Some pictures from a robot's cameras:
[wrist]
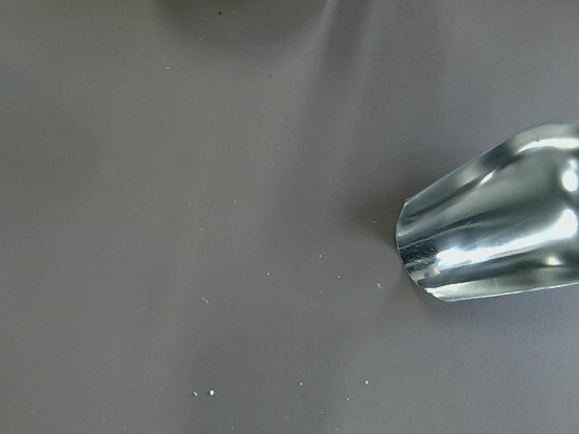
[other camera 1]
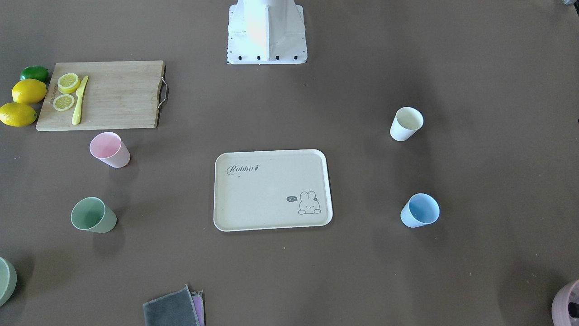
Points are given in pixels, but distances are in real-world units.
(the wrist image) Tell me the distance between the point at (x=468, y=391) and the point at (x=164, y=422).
20.0 cm

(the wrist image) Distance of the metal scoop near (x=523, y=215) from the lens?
30.3 cm

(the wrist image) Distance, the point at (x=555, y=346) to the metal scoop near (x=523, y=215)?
8.8 cm

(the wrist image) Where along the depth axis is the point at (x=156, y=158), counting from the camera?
35.6 cm

